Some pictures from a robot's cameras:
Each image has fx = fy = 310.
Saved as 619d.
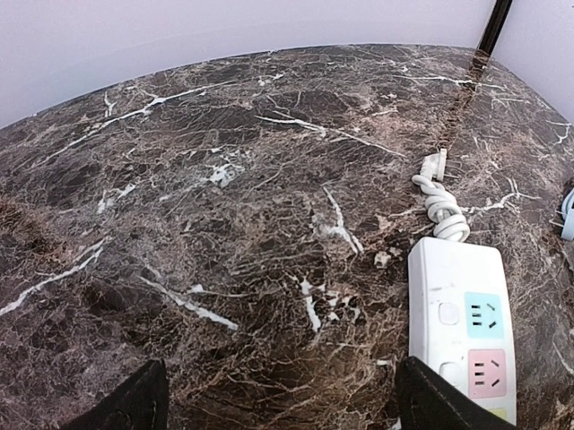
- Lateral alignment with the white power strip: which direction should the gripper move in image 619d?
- Right.
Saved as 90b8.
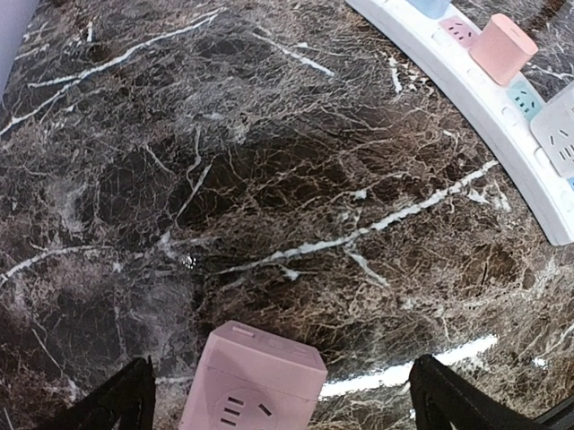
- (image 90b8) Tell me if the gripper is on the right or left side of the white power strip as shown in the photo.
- Left.
